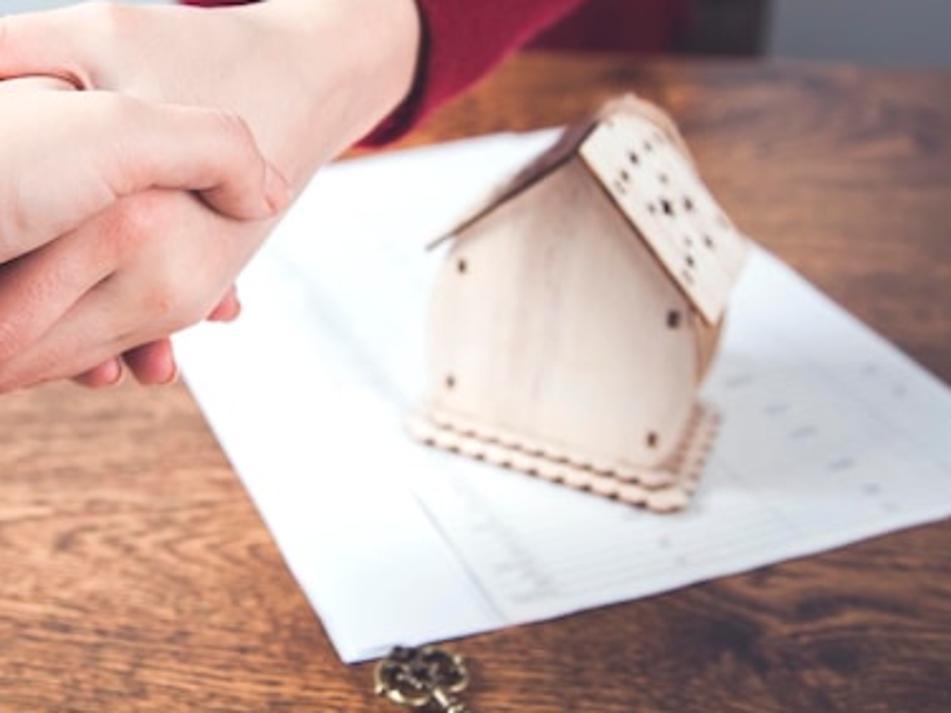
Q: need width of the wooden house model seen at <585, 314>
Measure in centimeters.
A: The real width of the wooden house model seen at <585, 314> is roughly 8.0 centimeters.
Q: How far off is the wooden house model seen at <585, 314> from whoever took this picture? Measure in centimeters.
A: The distance between the lens and the wooden house model seen at <585, 314> is 66.4 centimeters.
